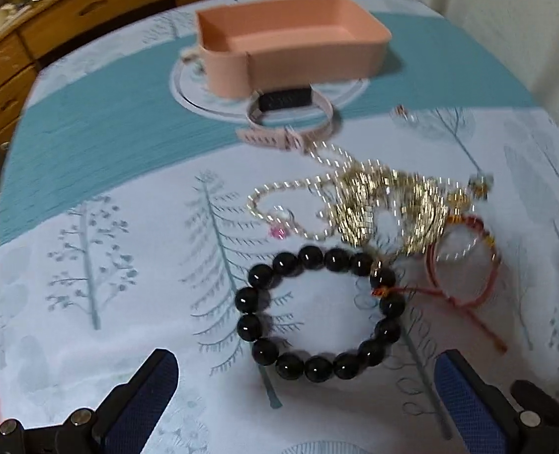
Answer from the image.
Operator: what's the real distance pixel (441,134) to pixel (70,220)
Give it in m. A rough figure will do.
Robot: 0.32
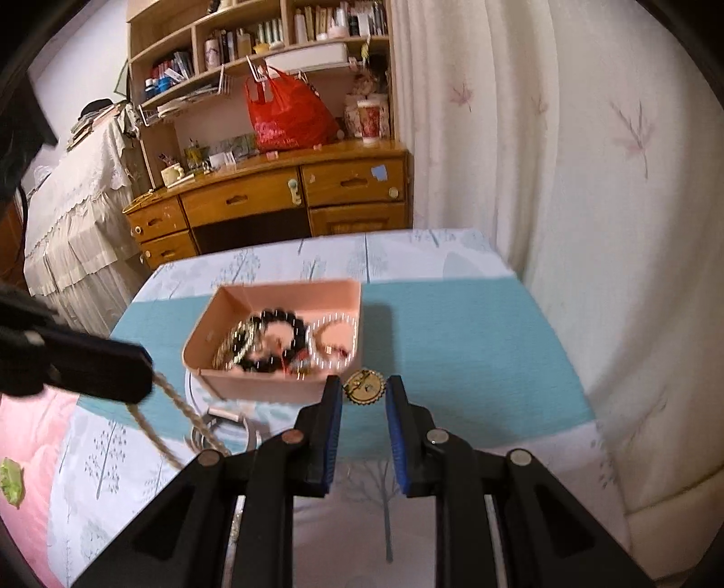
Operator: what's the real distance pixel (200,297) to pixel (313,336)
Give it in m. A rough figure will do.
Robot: 0.22
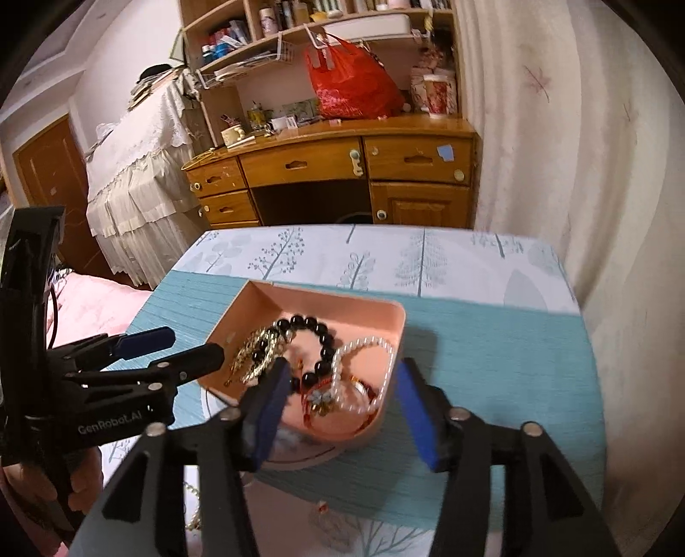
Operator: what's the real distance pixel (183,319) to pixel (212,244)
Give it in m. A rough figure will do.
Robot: 0.19
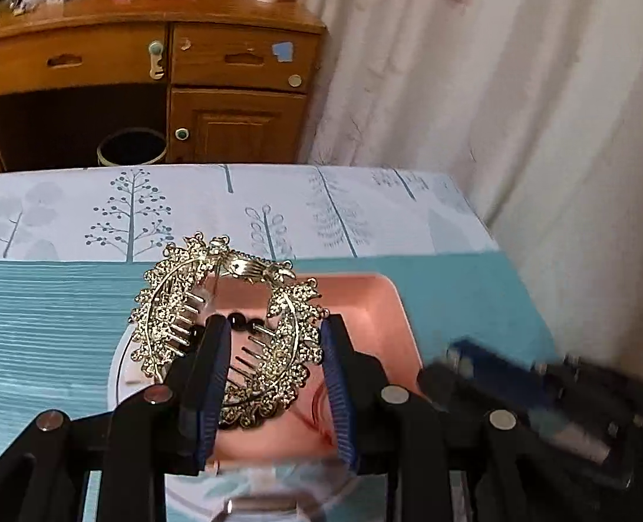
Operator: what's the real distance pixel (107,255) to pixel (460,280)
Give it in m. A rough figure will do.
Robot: 0.34
